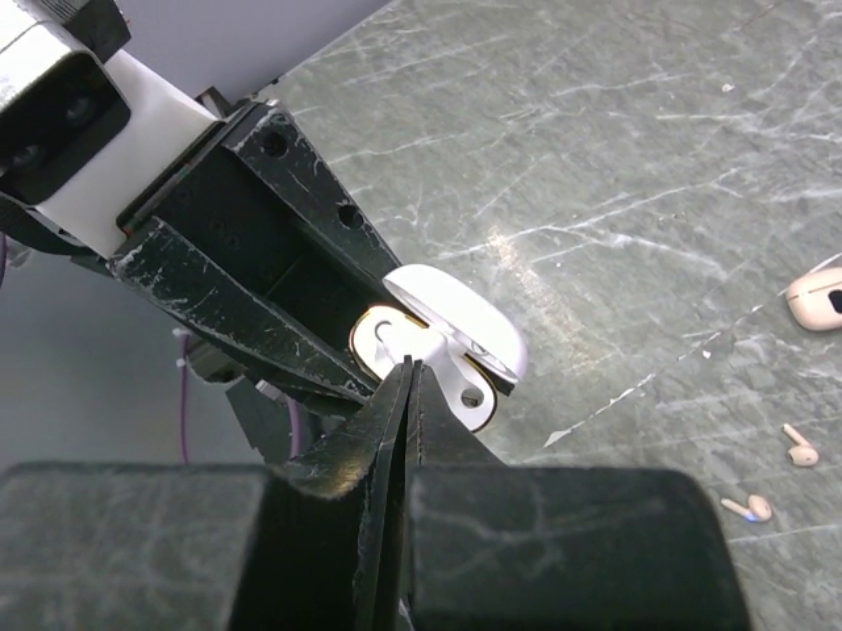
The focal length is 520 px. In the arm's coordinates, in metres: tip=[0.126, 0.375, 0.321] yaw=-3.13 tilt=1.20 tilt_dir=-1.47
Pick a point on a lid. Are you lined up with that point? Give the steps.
Lid: pixel (442, 301)
Spot straight below the gripper: (515, 445)
Gap right in the picture ≈ 0.009 m, ignoring height (the point only appears left of the landing spot because of the viewpoint)
Gap up in the picture ≈ 0.023 m
Picture right, in the arm's axes = (cos(yaw), sin(yaw)) = (cos(-3.13), sin(-3.13)) = (-1.000, -0.012)
Picture up, in the arm's axes = (-sin(yaw), cos(yaw)) = (0.012, -1.000)
Move = gap right · picture right + gap up · picture up = 0.009 · (-1.000, -0.012) + 0.023 · (0.012, -1.000) = (-0.009, -0.023) m
Target = tip + move = (0.126, 0.375) + (-0.009, -0.023) = (0.117, 0.352) m
Length of the move = √((-0.009)² + (-0.023)²) = 0.025 m
Lined up (within 0.02 m)? 0.025 ≥ 0.02, so no
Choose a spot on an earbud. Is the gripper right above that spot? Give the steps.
Earbud: pixel (803, 454)
Spot straight below the gripper: (515, 445)
Gap right in the picture ≈ 0.213 m
Gap up in the picture ≈ -0.010 m
Picture right, in the arm's axes = (cos(yaw), sin(yaw)) = (cos(-3.13), sin(-3.13)) = (-1.000, -0.012)
Picture up, in the arm's axes = (-sin(yaw), cos(yaw)) = (0.012, -1.000)
Move = gap right · picture right + gap up · picture up = 0.213 · (-1.000, -0.012) + (-0.010) · (0.012, -1.000) = (-0.213, 0.007) m
Target = tip + move = (0.126, 0.375) + (-0.213, 0.007) = (-0.087, 0.382) m
Length of the move = √((-0.213)² + 0.007²) = 0.213 m
Lined up (within 0.02 m)? 0.213 ≥ 0.02, so no
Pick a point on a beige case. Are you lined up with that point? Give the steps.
Beige case: pixel (813, 296)
Spot straight below the gripper: (515, 445)
Gap right in the picture ≈ 0.236 m
Gap up in the picture ≈ 0.105 m
Picture right, in the arm's axes = (cos(yaw), sin(yaw)) = (cos(-3.13), sin(-3.13)) = (-1.000, -0.012)
Picture up, in the arm's axes = (-sin(yaw), cos(yaw)) = (0.012, -1.000)
Move = gap right · picture right + gap up · picture up = 0.236 · (-1.000, -0.012) + 0.105 · (0.012, -1.000) = (-0.235, -0.108) m
Target = tip + move = (0.126, 0.375) + (-0.235, -0.108) = (-0.109, 0.267) m
Length of the move = √((-0.235)² + (-0.108)²) = 0.259 m
Lined up (within 0.02 m)? 0.259 ≥ 0.02, so no
